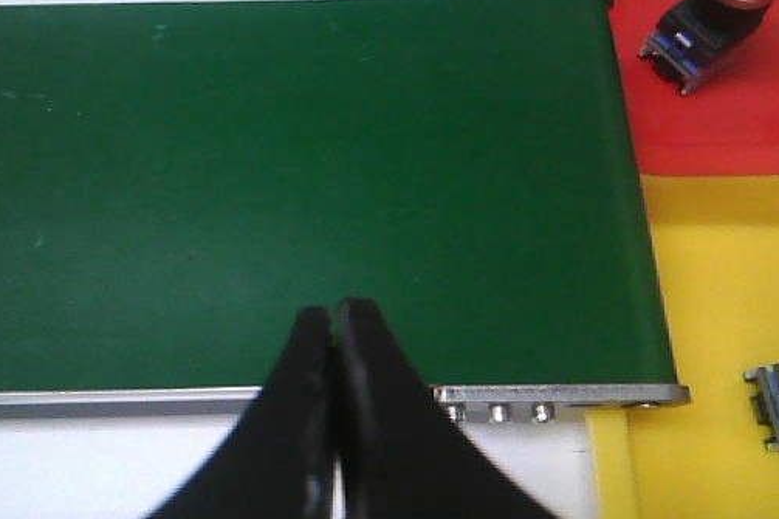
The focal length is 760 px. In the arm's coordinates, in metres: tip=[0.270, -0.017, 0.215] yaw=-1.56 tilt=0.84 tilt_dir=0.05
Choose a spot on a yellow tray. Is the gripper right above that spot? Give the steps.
Yellow tray: pixel (686, 474)
Where the gripper would land: (370, 459)
Error right in the image ≈ 0.119 m
Error up in the image ≈ 0.000 m
Image right, in the arm's axes = (cos(yaw), sin(yaw)) = (cos(-1.56), sin(-1.56)) = (0.011, -1.000)
Image up, in the arm's axes = (-sin(yaw), cos(yaw)) = (1.000, 0.011)
Move = error right * image right + error up * image up = 0.119 * (0.011, -1.000) + 0.000 * (1.000, 0.011) = (0.001, -0.119) m
Target = tip + move = (0.270, -0.017) + (0.001, -0.119) = (0.271, -0.136) m
Distance to move = sqrt(0.001^2 + (-0.119)^2) = 0.119 m
Lined up (within 0.02 m)? 0.119 >= 0.02, so no
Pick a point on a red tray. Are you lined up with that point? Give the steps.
Red tray: pixel (759, 118)
Where the gripper would land: (370, 459)
Error right in the image ≈ 0.183 m
Error up in the image ≈ 0.150 m
Image right, in the arm's axes = (cos(yaw), sin(yaw)) = (cos(-1.56), sin(-1.56)) = (0.011, -1.000)
Image up, in the arm's axes = (-sin(yaw), cos(yaw)) = (1.000, 0.011)
Move = error right * image right + error up * image up = 0.183 * (0.011, -1.000) + 0.150 * (1.000, 0.011) = (0.152, -0.181) m
Target = tip + move = (0.270, -0.017) + (0.152, -0.181) = (0.422, -0.198) m
Distance to move = sqrt(0.152^2 + (-0.181)^2) = 0.236 m
Lined up (within 0.02 m)? 0.236 >= 0.02, so no
